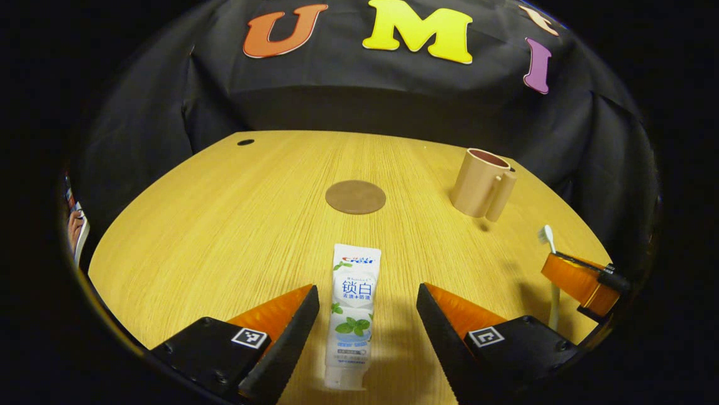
**The point at x=227, y=171 vs the point at x=361, y=238: how much deeper into the scene is the first? [centimeters] Tell me briefly.**
12.9 cm farther.

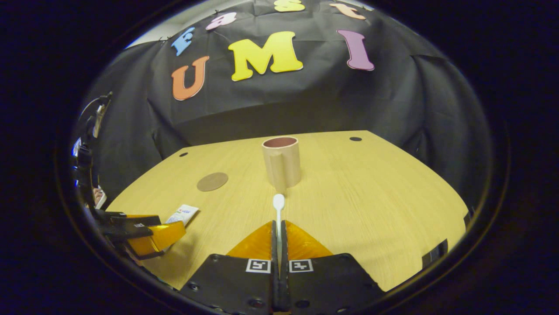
**The point at x=179, y=103 vs the point at x=334, y=173: how much deeper into the scene is the first? [centimeters] Tell me briefly.**
27.8 cm farther.

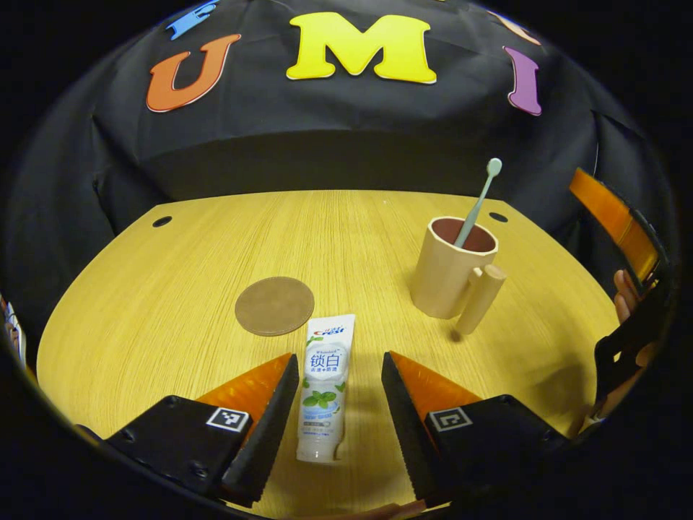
**The point at x=329, y=189 vs the point at x=334, y=211: how much deeper into the scene is the first? [centimeters] Tell me briefly.**
9.5 cm farther.

